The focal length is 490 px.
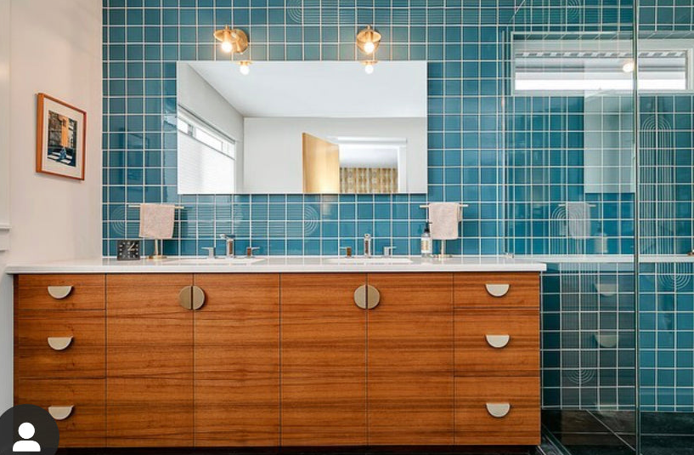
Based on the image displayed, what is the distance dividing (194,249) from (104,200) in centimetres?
55

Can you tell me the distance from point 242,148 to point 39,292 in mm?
1160

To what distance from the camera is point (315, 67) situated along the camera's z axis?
2664 mm

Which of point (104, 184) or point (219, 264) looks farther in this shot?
point (104, 184)

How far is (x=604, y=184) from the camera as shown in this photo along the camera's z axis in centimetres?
168

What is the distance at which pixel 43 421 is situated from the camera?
2.04 m

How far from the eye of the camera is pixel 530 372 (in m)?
1.99

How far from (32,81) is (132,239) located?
87 cm

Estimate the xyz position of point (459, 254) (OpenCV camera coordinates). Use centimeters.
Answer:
(61, 15, 263)

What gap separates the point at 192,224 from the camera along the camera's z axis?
2.69 m

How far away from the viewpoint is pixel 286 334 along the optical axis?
2027 mm

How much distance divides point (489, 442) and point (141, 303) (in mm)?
1556

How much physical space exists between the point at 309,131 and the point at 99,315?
1.34 metres

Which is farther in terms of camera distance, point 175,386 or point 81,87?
point 81,87

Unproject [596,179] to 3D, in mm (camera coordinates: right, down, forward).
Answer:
(894, -170, 1723)

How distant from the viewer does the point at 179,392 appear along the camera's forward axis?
6.67 feet

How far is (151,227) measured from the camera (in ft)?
8.28

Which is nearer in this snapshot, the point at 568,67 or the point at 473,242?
the point at 568,67

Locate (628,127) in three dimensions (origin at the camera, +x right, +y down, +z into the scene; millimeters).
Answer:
(918, -324, 1572)

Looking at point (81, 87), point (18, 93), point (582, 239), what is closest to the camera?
point (582, 239)

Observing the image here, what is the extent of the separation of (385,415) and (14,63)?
2138mm

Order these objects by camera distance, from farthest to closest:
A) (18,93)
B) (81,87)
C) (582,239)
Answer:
(81,87)
(18,93)
(582,239)

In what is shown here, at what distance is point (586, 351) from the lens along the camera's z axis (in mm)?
1755
